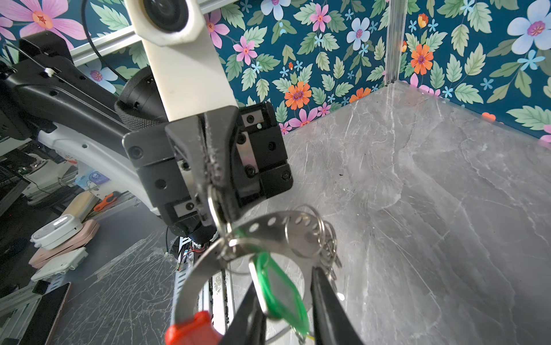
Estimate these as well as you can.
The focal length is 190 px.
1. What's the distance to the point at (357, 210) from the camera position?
Depth: 42.4 cm.
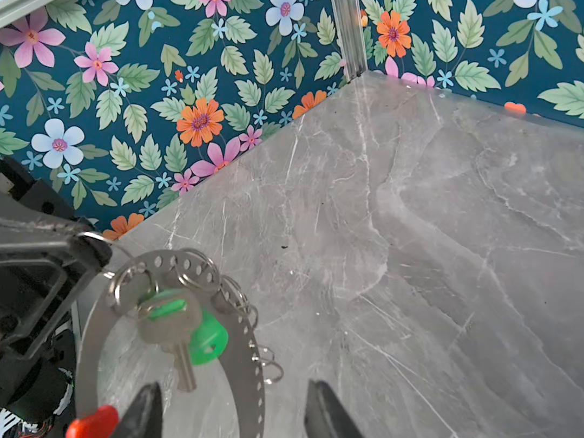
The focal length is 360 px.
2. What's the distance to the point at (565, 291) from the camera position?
Depth: 40.8 cm.
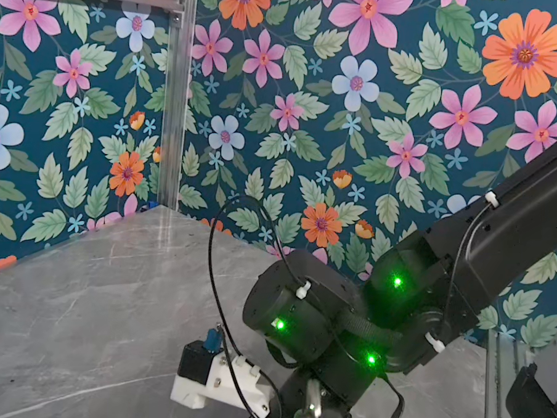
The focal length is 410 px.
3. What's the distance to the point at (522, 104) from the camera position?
Depth: 60.9 cm.
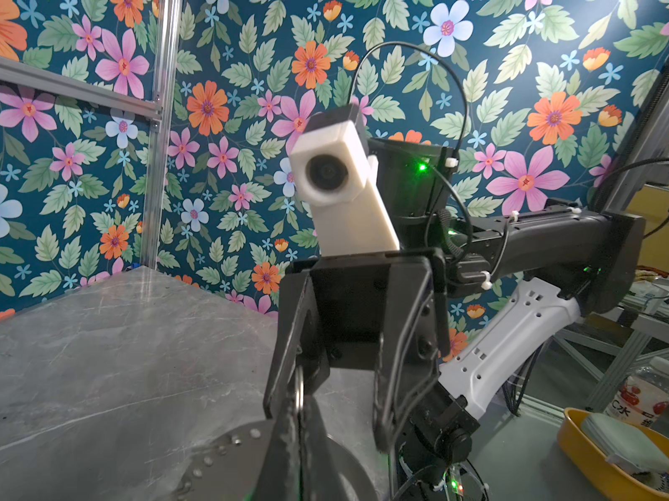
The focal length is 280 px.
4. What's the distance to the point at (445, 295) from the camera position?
Depth: 17.2 cm.
